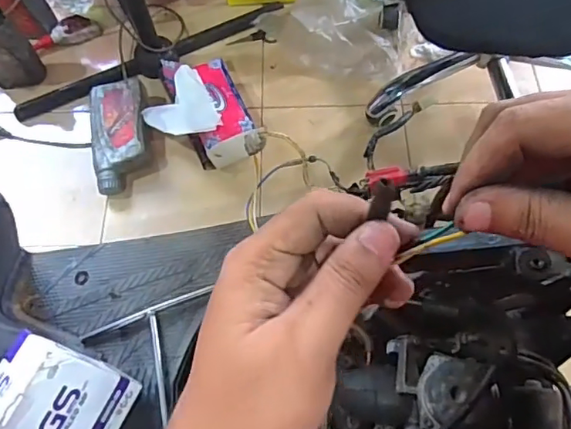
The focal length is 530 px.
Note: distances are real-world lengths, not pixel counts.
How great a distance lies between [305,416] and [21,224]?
94.5cm

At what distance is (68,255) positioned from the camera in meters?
0.77

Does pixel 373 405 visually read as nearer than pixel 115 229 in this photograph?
Yes

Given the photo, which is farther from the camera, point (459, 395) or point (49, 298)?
point (49, 298)

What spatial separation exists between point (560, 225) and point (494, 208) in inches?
0.92

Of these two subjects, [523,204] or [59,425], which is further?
[59,425]

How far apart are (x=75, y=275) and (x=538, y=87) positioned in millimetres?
996

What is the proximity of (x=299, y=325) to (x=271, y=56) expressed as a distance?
1037mm

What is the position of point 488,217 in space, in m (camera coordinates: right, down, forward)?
(0.078, 0.001, 0.206)

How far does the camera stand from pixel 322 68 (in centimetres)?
114.4

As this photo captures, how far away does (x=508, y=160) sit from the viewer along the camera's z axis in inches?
7.90

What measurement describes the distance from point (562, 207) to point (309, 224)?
0.10m

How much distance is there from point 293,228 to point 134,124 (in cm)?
87.2

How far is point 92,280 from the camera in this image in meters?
0.74

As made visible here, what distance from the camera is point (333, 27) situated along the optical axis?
1.15 m

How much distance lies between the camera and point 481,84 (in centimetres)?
113.0

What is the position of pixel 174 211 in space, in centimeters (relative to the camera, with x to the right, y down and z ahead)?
(-21.6, -0.9, 104.9)

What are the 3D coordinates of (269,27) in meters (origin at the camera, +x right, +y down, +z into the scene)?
(-0.036, -0.426, 1.167)

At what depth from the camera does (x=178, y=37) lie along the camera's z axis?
3.841 feet

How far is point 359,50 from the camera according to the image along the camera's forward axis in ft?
3.73

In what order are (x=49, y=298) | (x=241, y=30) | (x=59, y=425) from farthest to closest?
(x=241, y=30) > (x=49, y=298) > (x=59, y=425)

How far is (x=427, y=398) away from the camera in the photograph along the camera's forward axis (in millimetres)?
439

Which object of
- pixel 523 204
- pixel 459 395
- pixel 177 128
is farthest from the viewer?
pixel 177 128
